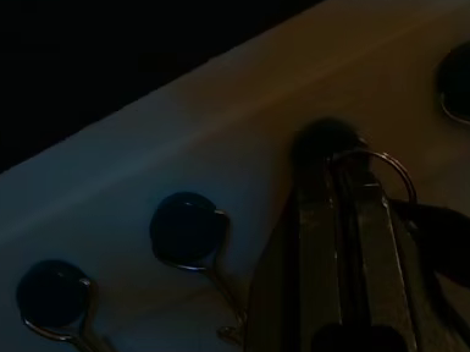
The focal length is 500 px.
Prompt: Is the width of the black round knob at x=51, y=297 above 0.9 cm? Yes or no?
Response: yes

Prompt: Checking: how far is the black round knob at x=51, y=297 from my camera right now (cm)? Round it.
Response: 13

